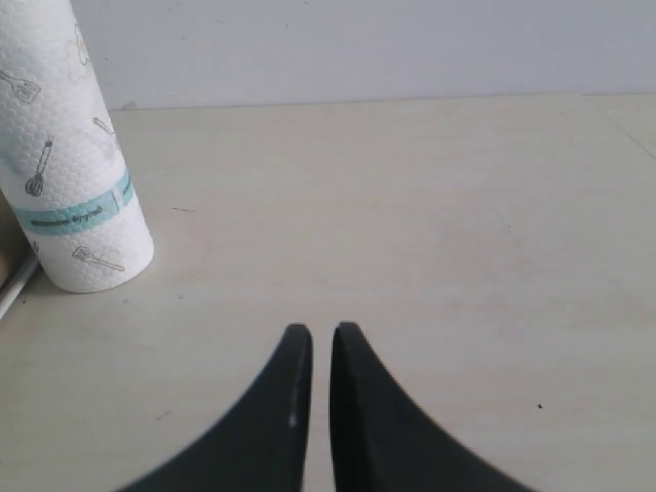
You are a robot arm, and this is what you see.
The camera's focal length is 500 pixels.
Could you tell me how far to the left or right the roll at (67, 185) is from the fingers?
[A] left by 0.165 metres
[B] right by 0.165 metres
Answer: [A]
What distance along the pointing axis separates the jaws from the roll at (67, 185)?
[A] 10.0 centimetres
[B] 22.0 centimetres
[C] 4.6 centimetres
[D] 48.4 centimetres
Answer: [B]
